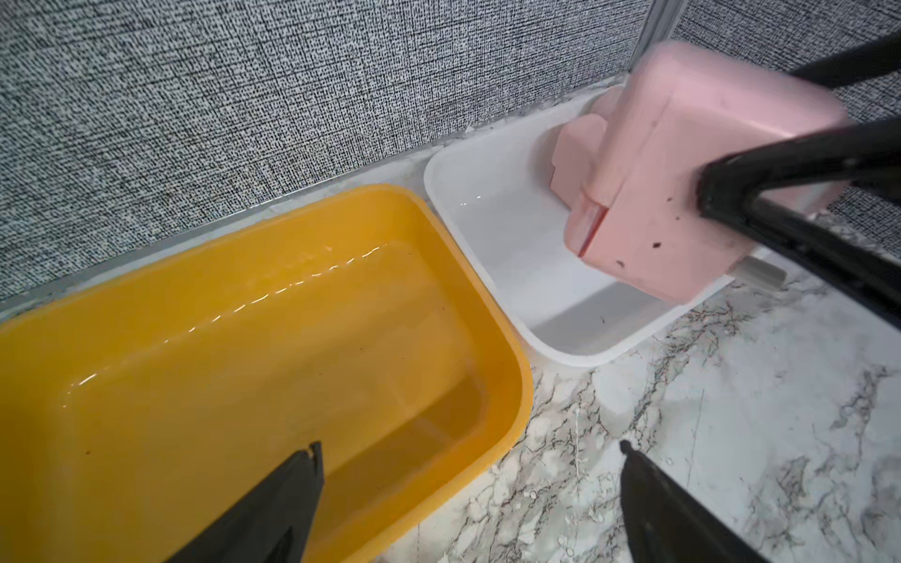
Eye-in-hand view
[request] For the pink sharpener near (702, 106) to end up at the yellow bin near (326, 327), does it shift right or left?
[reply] left
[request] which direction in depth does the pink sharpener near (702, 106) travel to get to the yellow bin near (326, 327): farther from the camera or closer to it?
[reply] farther
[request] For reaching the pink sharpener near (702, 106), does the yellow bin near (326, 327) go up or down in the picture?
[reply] up
